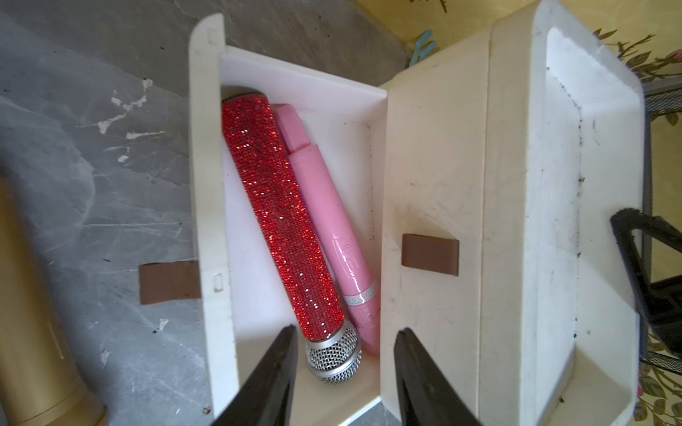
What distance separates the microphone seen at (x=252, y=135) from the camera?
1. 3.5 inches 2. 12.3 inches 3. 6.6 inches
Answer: 3. 6.6 inches
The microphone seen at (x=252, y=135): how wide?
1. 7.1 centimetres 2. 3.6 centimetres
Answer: 2. 3.6 centimetres
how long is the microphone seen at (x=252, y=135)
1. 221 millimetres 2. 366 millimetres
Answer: 1. 221 millimetres
